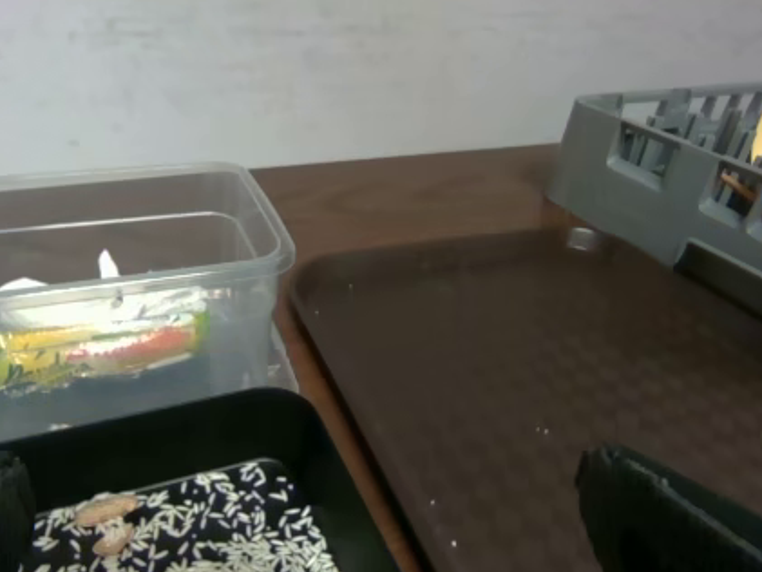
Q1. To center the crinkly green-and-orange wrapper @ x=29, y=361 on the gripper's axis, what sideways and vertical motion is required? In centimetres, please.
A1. left 11.9 centimeters, down 7.7 centimeters

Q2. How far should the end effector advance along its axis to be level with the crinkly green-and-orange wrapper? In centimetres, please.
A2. about 14.3 centimeters

